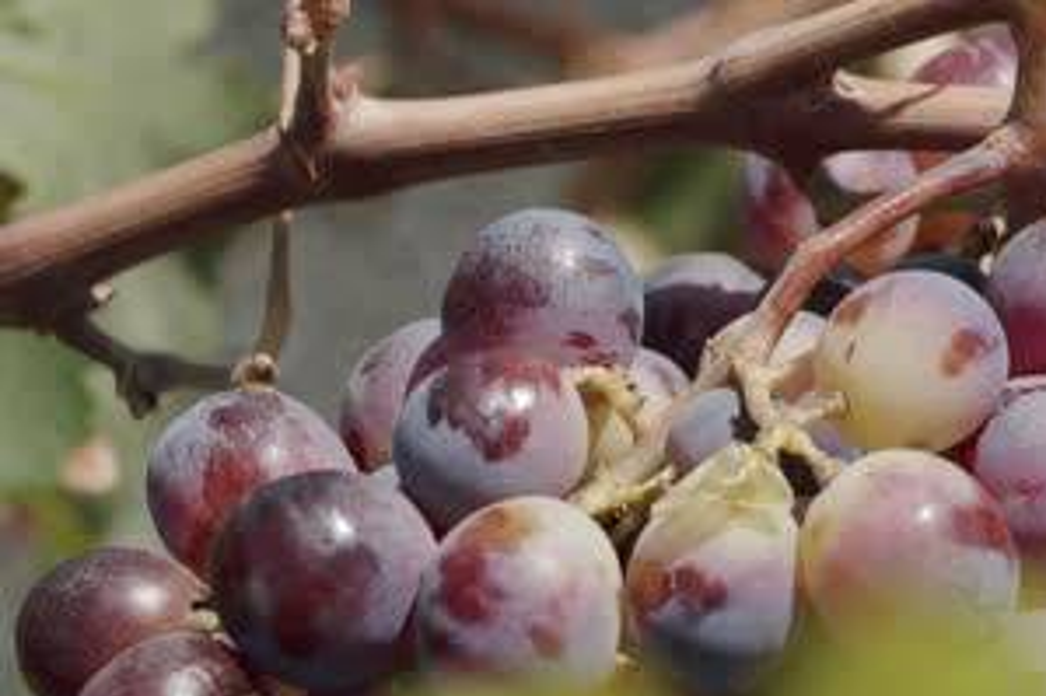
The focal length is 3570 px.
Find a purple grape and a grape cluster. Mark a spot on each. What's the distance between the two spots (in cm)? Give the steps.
Purple grape: at (715, 575), depth ≈ 29.6 cm
Grape cluster: at (921, 519), depth ≈ 29.8 cm
Difference across the image ≈ 1.8 cm
Depth difference = 29.8 - 29.6 = 0.2 cm
Total distance = √(difference across the image² + depth difference²) = √(1.8² + 0.2²) = 1.8 cm
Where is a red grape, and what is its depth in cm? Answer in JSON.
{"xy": [320, 578], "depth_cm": 30.8}
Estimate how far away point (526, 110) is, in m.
0.34
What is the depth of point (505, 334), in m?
0.33
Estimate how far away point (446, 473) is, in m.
0.31
